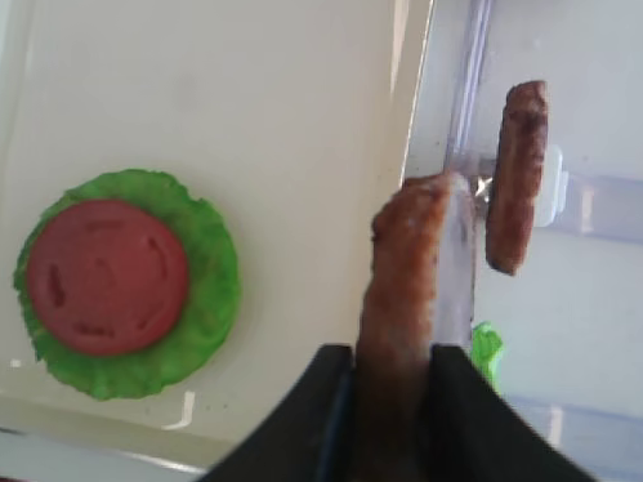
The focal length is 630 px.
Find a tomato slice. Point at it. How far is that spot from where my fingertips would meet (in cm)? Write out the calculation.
Where the fingertips would meet: at (389, 386), depth: about 12.2 cm
Tomato slice: at (106, 266), depth: about 32.6 cm
Ahead = object depth - fingertip depth = 32.6 - 12.2 = 20.4 cm
Right of the fingertips: about -14.6 cm
Down from the fingertips: about -2.1 cm
Total distance = sqrt(ahead^2 + right^2 + down^2) = sqrt(20.4^2 + (-14.6)^2 + (-2.1)^2) = 25.2 cm
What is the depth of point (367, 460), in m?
0.110
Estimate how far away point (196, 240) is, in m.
0.329
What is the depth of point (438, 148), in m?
0.344
